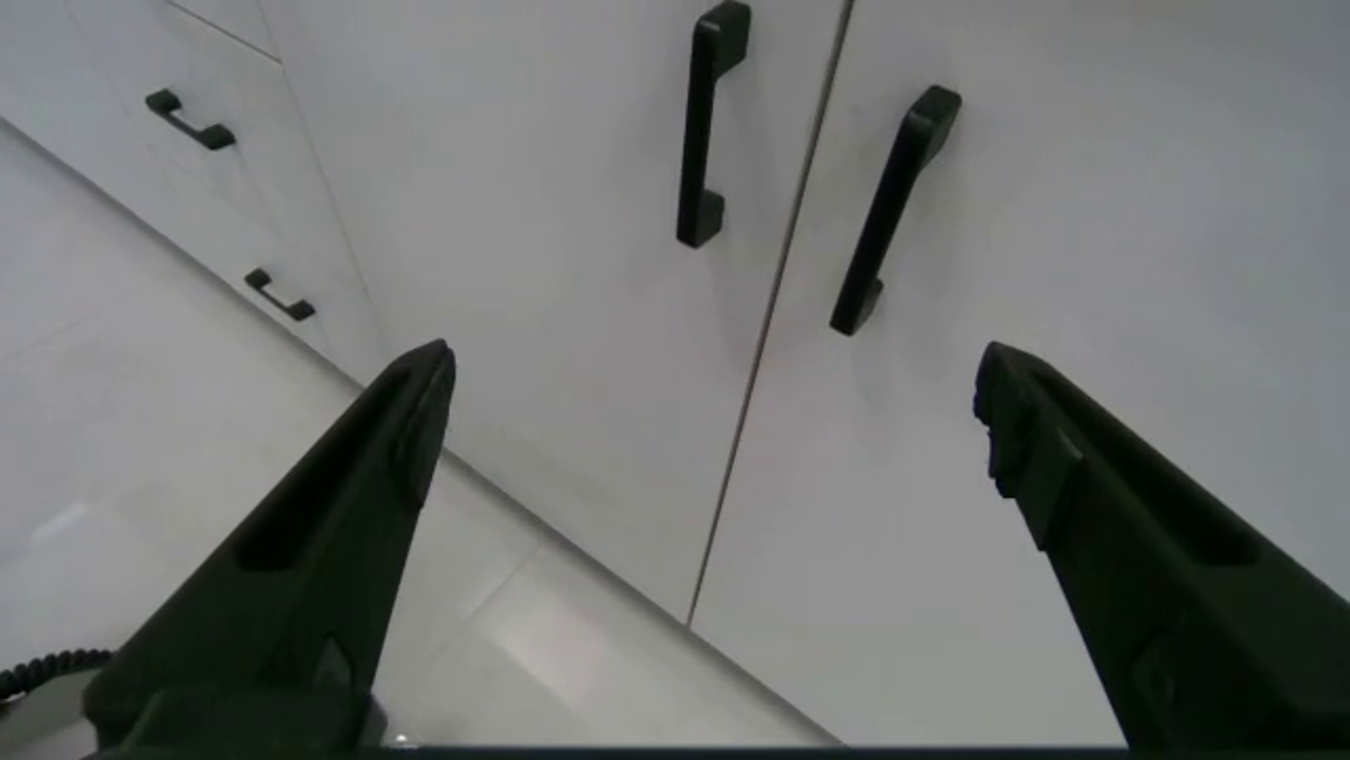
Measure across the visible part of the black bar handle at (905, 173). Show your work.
True size ≈ 9.4 cm
Edges: (839, 329), (942, 89)
Size in the image = √((942 - 839)² + (329 - 89)²) = 261 px
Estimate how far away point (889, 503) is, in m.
0.364
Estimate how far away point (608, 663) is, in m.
0.746
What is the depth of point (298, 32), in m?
0.430
